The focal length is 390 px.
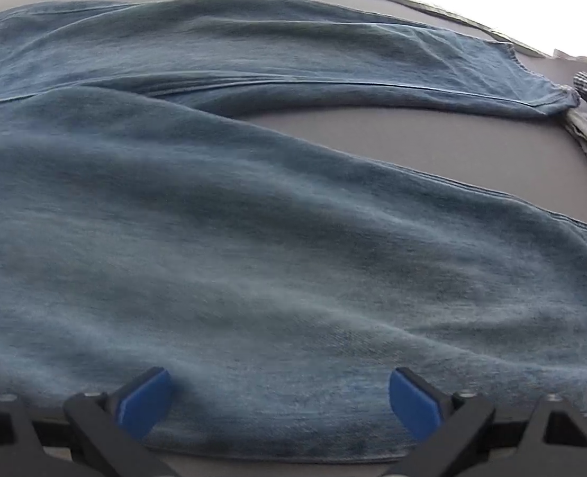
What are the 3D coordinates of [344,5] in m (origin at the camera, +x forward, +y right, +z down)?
(0.553, 0.084, -0.384)

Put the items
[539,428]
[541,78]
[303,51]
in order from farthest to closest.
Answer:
[541,78] → [303,51] → [539,428]

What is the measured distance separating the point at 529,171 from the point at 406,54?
194 millimetres

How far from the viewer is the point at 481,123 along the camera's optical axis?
411mm

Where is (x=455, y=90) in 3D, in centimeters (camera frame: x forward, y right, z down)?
(40.7, 19.0, -17.7)

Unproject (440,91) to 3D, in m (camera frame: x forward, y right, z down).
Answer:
(0.391, 0.163, -0.166)

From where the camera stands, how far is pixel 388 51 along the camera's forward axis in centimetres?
40.6

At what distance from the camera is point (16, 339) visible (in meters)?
0.131

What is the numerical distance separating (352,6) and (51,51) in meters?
0.471

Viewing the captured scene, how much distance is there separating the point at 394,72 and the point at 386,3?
35.4 cm

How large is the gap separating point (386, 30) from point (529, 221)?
0.285 m

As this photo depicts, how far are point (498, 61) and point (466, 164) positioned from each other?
35.1 cm

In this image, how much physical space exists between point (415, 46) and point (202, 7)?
0.256 m

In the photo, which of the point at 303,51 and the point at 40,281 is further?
the point at 303,51

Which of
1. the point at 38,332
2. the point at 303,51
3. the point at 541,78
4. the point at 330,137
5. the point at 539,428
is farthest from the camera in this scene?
the point at 541,78

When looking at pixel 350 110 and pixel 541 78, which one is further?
pixel 541 78

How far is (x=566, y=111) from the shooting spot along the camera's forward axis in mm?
467

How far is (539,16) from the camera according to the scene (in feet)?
2.058

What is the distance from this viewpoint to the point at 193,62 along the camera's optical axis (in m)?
0.326

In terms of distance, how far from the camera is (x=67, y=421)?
71 millimetres

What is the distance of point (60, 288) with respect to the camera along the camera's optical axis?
5.95 inches

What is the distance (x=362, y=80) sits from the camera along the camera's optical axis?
1.177ft
